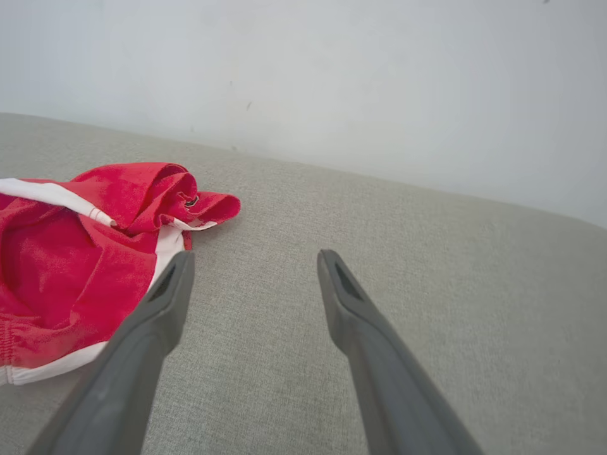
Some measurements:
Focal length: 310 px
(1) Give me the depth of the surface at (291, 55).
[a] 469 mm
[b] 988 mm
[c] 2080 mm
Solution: [a] 469 mm
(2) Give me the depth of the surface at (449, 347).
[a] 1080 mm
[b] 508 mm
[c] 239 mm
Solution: [c] 239 mm
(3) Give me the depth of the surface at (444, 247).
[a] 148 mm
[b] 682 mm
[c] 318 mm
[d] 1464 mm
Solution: [c] 318 mm
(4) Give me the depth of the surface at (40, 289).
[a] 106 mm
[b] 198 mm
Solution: [b] 198 mm
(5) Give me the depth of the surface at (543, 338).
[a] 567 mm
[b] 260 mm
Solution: [b] 260 mm
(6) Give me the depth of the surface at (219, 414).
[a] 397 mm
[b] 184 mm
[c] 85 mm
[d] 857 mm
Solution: [b] 184 mm
